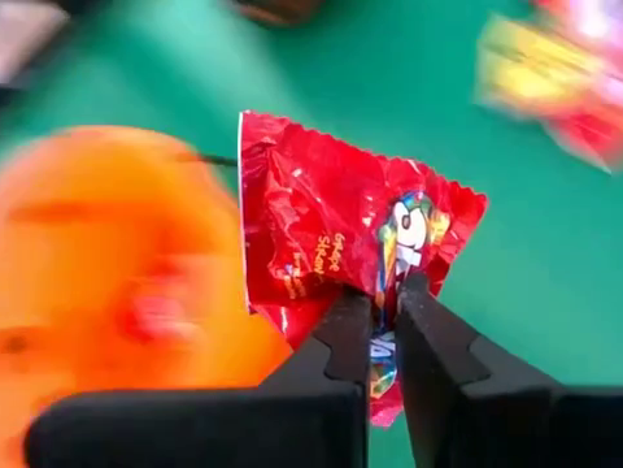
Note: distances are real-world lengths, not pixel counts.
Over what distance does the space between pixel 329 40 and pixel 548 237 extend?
0.756 ft

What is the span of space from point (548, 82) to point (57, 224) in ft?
1.076

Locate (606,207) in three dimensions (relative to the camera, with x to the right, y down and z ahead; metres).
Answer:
(0.172, -0.015, 0.232)

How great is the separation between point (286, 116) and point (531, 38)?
18.5cm

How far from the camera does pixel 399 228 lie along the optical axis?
10.6 cm

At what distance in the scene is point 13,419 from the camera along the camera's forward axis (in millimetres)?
242

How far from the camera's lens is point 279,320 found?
10.5cm

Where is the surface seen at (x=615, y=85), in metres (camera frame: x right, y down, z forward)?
(0.184, -0.090, 0.241)

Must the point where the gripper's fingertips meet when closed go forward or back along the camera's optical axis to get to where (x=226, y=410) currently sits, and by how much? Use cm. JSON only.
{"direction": "back", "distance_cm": 7.3}

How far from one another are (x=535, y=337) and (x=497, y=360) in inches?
7.77

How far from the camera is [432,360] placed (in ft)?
0.229

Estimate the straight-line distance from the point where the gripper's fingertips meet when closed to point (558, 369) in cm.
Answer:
17.2

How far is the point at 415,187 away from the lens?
110 millimetres

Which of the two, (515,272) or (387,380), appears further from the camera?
(515,272)

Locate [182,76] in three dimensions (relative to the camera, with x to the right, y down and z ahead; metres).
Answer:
(-0.121, -0.149, 0.406)

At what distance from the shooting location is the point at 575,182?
24.3 cm

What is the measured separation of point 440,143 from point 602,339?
0.503ft

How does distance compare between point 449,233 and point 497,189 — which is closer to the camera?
point 449,233

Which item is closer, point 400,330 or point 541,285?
point 400,330

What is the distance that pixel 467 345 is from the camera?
69mm

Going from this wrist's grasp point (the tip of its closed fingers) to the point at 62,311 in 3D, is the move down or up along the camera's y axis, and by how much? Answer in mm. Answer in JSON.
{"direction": "down", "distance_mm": 32}

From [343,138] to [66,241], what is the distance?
0.661 ft

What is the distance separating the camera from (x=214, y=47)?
1.309ft

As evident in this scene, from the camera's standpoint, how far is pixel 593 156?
0.792ft

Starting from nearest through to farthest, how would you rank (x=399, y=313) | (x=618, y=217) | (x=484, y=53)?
(x=399, y=313) < (x=618, y=217) < (x=484, y=53)

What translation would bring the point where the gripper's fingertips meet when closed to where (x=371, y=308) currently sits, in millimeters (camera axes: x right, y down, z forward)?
(-4, -2, -13)

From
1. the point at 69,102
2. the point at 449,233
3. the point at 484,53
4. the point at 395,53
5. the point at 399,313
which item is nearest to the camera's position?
the point at 399,313
